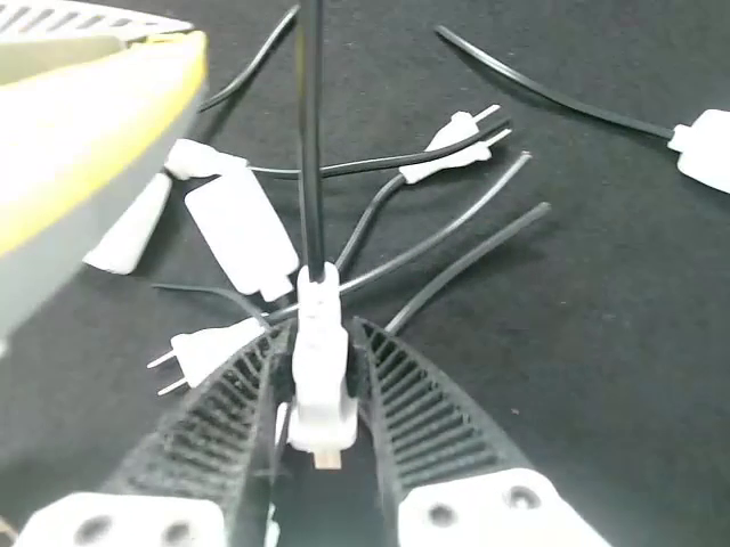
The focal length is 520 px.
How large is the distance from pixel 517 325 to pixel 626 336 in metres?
0.045

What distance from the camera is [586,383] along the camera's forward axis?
213 millimetres

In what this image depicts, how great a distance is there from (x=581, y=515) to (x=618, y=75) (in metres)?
0.204

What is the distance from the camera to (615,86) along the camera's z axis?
25.6cm

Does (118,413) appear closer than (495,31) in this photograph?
Yes

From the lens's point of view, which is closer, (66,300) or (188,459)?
(188,459)

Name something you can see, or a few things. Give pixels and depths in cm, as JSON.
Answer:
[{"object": "socket block", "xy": [241, 234], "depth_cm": 21.5}, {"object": "held plug", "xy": [321, 393], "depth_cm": 11.6}]

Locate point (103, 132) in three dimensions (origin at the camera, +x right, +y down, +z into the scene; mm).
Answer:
(-39, -20, 80)

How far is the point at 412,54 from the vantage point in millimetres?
266

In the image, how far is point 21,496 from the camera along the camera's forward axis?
0.206 m

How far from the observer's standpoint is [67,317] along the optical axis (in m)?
0.228

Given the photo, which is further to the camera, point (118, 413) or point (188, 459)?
point (118, 413)

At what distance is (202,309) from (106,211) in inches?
6.09

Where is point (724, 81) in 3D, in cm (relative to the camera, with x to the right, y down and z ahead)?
(18.1, -9.2, 25.5)

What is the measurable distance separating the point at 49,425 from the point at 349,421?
0.158 metres

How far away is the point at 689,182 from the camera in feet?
0.784

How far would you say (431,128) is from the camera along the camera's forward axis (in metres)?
0.252

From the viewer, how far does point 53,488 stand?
0.207 m
